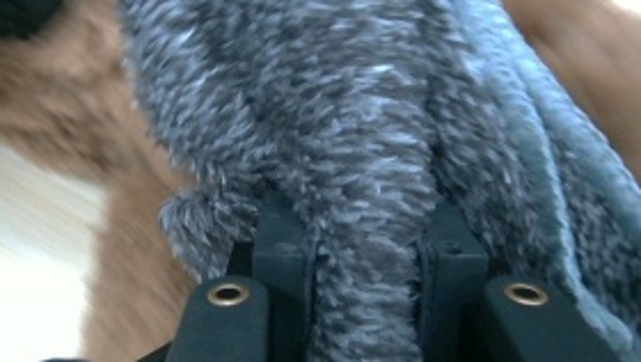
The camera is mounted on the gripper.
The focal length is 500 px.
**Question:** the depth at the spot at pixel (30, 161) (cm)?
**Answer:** Its depth is about 21.3 cm.

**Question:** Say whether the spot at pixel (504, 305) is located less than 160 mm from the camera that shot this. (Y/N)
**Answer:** Y

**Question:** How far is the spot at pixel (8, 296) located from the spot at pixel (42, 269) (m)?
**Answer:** I get 0.016 m.

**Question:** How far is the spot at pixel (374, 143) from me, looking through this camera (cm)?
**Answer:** 8.5 cm or so.

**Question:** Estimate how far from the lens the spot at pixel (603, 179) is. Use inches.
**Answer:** I'd estimate 4.0 in.

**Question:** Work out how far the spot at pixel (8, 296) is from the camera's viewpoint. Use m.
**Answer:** I'd say 0.190 m.

